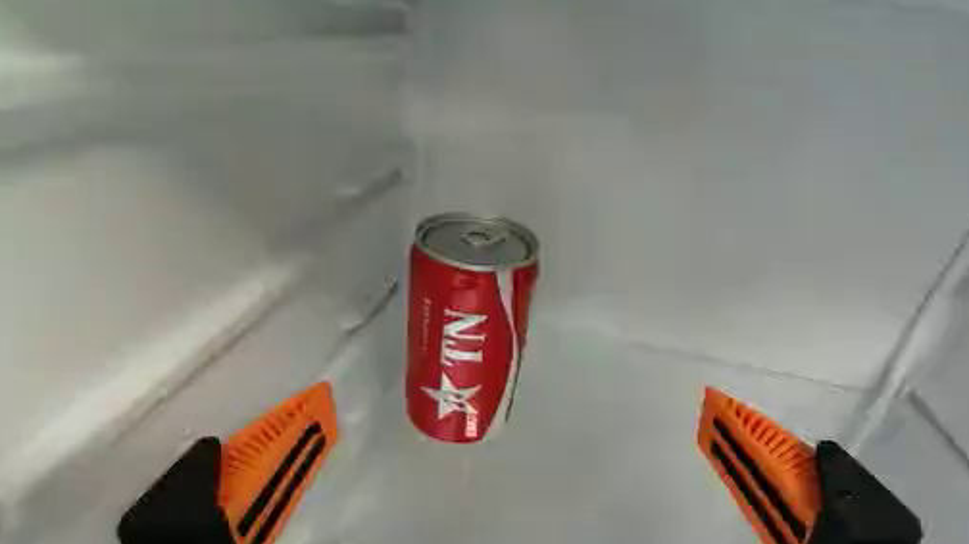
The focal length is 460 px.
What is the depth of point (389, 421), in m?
0.362
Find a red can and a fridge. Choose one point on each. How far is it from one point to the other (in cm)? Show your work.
Red can: pixel (473, 264), depth ≈ 18.2 cm
Fridge: pixel (781, 68), depth ≈ 26.0 cm
Gap in the image plane ≈ 20.4 cm
Depth gap = 26.0 − 18.2 = 7.8 cm
Distance = √(gap in the image plane² + depth gap²) = √(20.4² + 7.8²) = 21.8 cm
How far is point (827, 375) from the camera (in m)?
0.340
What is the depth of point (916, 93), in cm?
25.5
